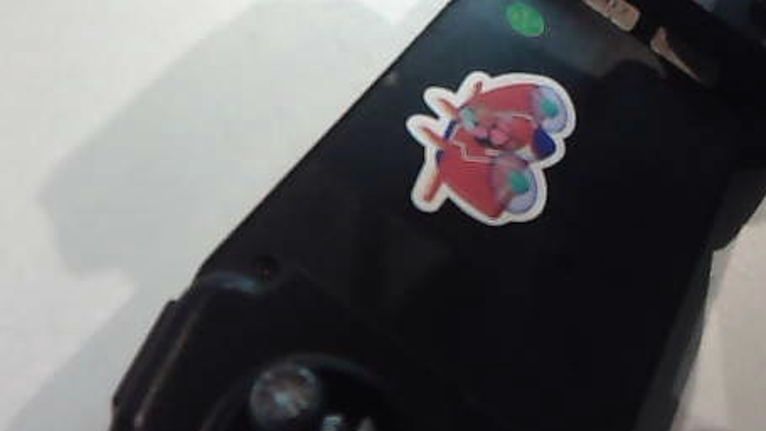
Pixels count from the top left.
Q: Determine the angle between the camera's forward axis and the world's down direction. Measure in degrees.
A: 32°
